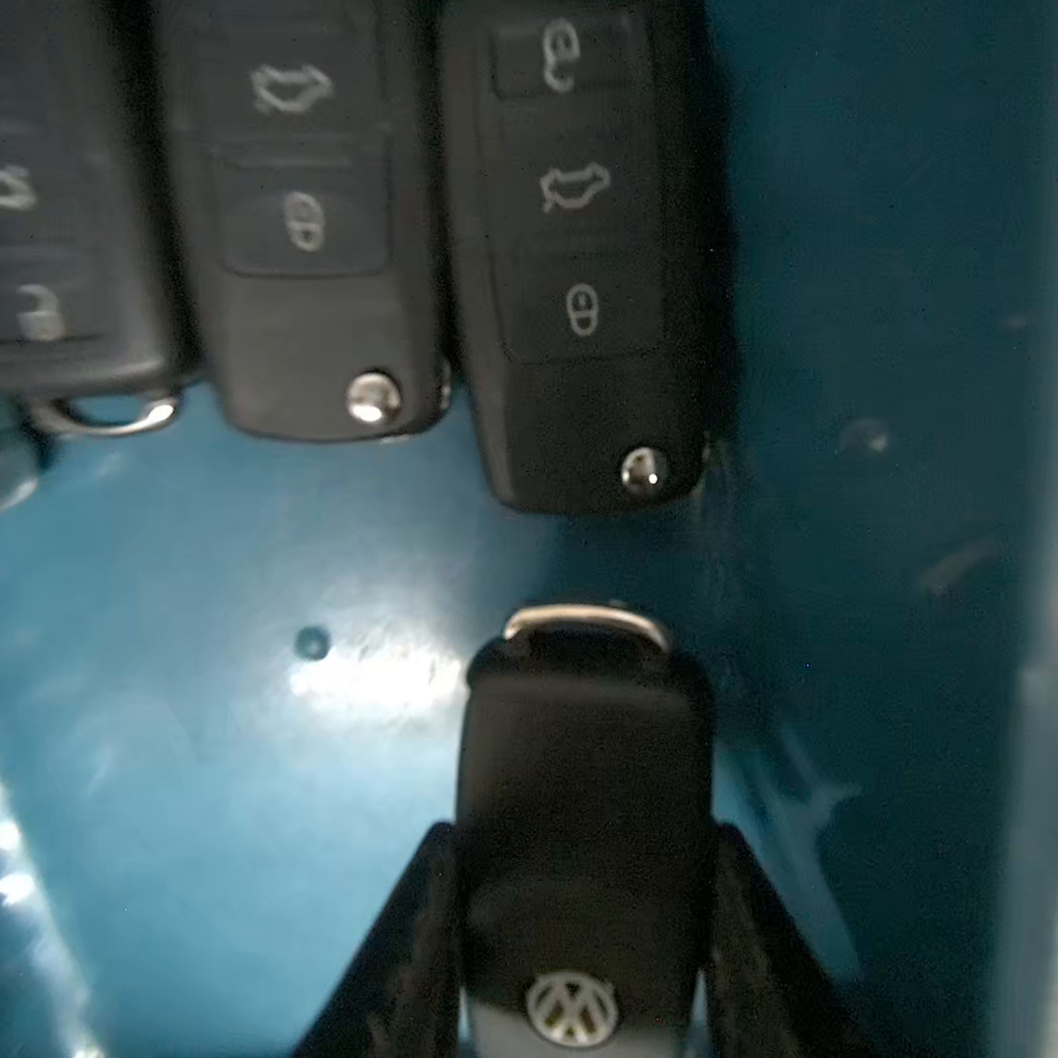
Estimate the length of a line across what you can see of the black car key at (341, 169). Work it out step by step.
Actual span ≈ 3.2 cm
Edges: (175, 179), (433, 165)
Span in the image = √((433 − 175)² + (179 − 165)²) = 258 px
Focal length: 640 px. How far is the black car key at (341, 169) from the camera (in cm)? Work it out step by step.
Depth = focal length × actual span / span in the image = 640 × 3.2 / 258 = 7.9 cm
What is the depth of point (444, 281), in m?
0.085
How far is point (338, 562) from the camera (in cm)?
11.0
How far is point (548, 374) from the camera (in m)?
0.086
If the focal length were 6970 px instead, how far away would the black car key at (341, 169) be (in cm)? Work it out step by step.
Depth = focal length × actual span / span in the image = 6970 × 3.2 / 258 = 86.4 cm
